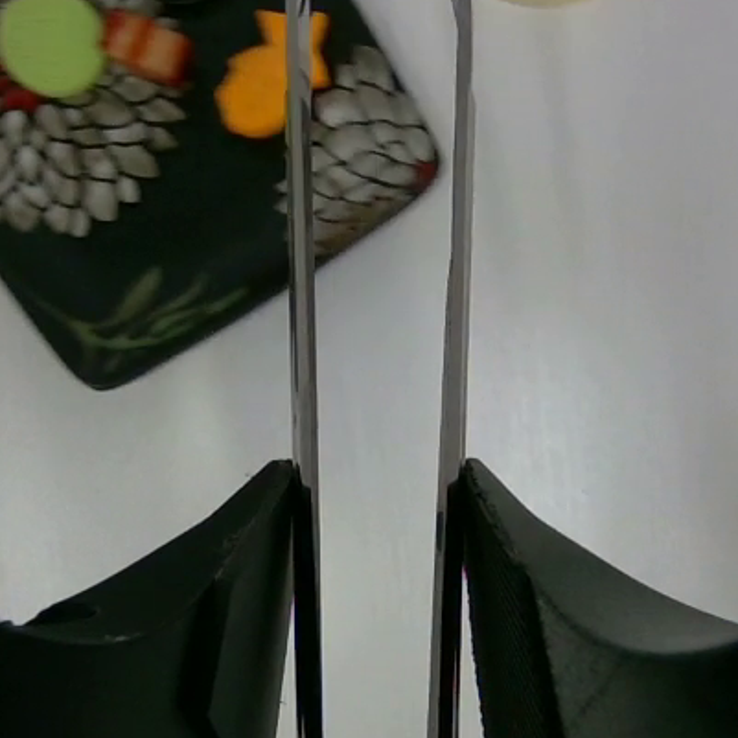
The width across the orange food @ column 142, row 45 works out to 21 mm.
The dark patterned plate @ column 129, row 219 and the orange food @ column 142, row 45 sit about 74 mm from each other.
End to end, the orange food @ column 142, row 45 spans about 38 mm.
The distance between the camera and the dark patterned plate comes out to 322 mm.
